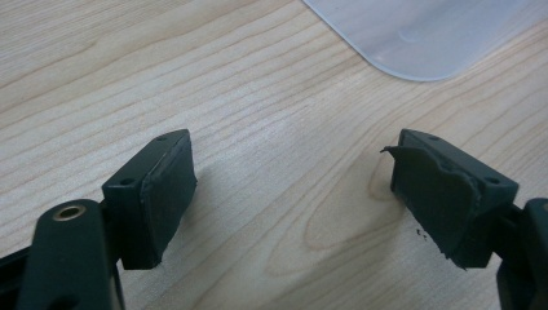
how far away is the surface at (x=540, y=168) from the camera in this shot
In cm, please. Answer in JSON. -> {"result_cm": 11.0}
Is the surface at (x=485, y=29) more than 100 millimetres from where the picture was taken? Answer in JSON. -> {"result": true}
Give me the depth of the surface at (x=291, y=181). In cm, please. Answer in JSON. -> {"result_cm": 10.6}
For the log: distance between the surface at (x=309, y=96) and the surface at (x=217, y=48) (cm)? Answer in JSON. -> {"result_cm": 5.0}
